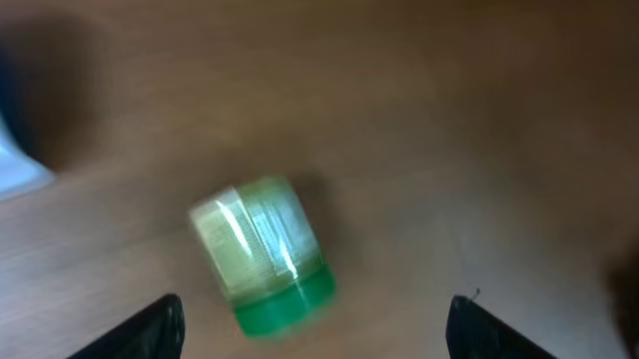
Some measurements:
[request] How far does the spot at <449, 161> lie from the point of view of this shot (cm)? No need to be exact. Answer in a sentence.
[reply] In camera coordinates, the spot at <449, 161> has a depth of 31 cm.
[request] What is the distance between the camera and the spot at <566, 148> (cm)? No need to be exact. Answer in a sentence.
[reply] In this image, the depth of the spot at <566, 148> is roughly 33 cm.
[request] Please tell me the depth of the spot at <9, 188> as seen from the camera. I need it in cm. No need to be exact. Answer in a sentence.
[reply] Looking through the camera, the spot at <9, 188> is about 24 cm away.
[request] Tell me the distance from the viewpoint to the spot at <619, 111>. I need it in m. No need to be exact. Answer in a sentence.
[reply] The spot at <619, 111> lies at roughly 0.35 m from the camera.
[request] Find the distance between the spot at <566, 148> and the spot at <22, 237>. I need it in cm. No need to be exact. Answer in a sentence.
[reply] The distance separating the spot at <566, 148> and the spot at <22, 237> is roughly 43 cm.
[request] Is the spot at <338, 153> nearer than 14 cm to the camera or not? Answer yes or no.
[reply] no
